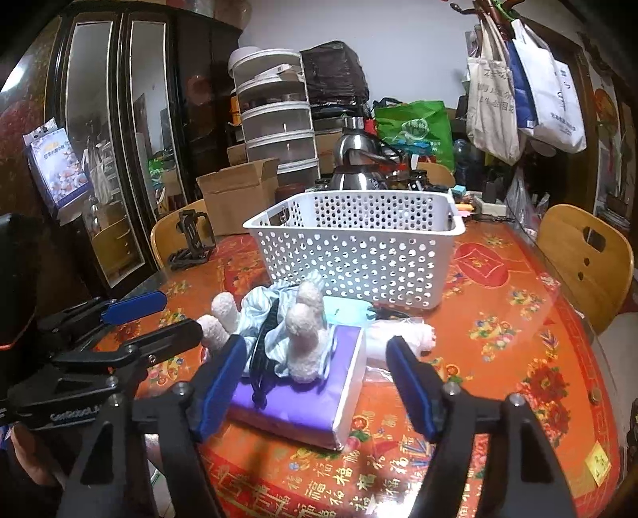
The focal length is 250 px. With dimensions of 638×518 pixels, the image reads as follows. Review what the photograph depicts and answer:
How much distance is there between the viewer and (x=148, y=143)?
86.9 cm

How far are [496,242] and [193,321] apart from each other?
0.596 m

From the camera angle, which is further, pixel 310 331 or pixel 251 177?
pixel 251 177

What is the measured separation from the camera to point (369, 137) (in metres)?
0.512

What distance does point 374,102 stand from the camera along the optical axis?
3.813 feet

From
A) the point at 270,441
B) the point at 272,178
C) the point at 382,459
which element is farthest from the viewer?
the point at 272,178

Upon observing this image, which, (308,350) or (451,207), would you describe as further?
(451,207)

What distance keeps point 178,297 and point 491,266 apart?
2.027ft

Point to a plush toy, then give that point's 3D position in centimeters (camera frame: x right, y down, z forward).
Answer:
(302, 335), at (-0.7, 3.4, 13.3)

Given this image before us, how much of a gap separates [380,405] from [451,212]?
0.893ft

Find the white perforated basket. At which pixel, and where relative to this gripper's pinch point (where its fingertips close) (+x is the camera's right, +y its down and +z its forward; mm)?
(359,255), offset (51, -58, 160)

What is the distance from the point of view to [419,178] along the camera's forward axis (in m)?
0.714

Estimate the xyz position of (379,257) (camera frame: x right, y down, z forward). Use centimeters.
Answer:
(7.4, -1.9, 28.0)

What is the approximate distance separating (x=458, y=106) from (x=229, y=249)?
4.761 feet

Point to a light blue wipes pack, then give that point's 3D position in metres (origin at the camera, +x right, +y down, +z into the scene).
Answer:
(343, 313), at (0.033, 0.048, 0.290)

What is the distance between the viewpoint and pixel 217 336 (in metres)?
0.152

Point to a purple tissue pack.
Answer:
(286, 403)

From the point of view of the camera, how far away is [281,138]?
25.78 inches

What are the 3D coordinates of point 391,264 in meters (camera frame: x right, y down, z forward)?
(0.090, -0.010, 0.282)

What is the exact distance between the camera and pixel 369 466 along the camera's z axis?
0.515 ft

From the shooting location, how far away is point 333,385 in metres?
0.160
